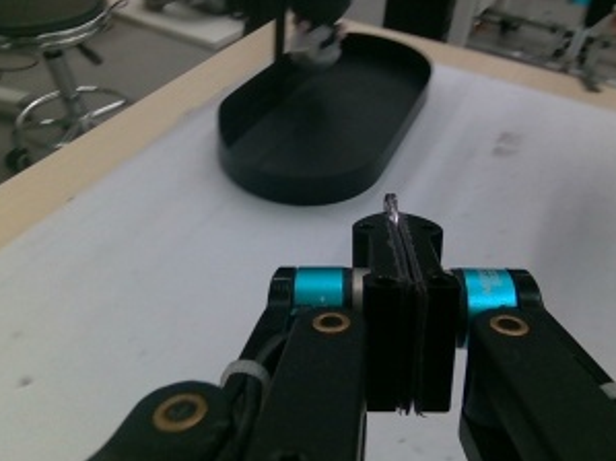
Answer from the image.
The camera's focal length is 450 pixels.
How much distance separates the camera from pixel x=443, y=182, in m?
0.384 meters
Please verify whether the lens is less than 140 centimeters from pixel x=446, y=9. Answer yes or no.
no
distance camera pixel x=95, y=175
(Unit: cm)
40.6 centimeters
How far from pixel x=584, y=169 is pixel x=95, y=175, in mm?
448 millimeters
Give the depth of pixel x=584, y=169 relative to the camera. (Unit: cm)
40.4 centimeters
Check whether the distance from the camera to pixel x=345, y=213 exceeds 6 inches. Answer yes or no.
yes
